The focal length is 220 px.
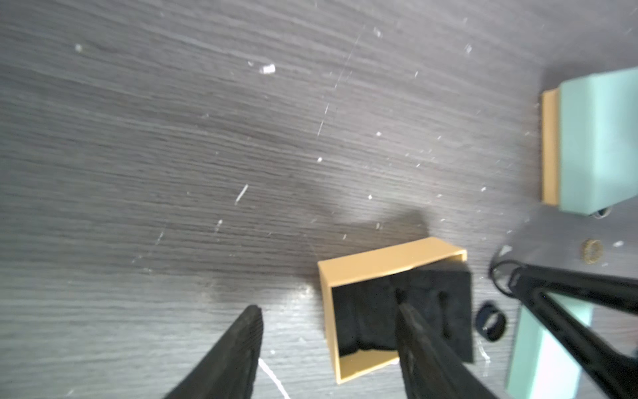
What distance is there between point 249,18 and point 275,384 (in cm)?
17.6

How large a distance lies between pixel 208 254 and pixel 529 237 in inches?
8.61

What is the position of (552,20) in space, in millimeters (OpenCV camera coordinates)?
(156, -110, 152)

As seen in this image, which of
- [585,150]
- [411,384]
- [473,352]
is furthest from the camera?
[585,150]

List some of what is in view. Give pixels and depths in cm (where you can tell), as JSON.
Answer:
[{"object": "foam insert", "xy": [431, 311], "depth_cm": 10.6}, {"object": "mint lid", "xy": [538, 366], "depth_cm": 16.2}, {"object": "mint box", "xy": [597, 138]}, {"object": "loose black ring", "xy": [490, 324]}, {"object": "grey ring", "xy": [600, 213]}]

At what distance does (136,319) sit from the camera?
0.102m

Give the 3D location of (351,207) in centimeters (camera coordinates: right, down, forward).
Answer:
(1.5, 0.8, 12.5)

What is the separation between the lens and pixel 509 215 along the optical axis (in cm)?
16.0

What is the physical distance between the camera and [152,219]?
100 mm

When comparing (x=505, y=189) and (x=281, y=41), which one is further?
(x=505, y=189)

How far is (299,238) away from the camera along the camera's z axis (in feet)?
0.390

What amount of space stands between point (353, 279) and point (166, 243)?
8.7 cm

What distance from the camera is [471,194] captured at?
148mm

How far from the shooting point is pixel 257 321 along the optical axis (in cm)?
9.1

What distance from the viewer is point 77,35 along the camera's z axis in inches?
3.40

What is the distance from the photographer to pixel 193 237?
0.105m

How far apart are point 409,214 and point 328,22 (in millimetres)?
108

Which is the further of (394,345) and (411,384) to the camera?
(394,345)
